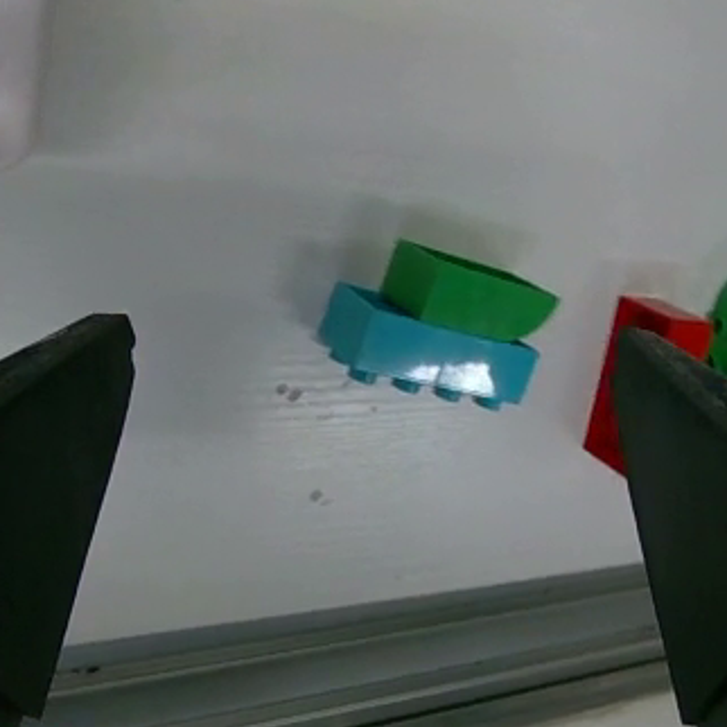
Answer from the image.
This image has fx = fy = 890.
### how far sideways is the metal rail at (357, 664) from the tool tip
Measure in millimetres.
Left by 11 millimetres

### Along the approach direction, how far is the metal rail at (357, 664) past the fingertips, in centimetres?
0.7 centimetres

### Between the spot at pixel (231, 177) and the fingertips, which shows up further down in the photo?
The fingertips

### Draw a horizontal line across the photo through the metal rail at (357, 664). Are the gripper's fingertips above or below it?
Above

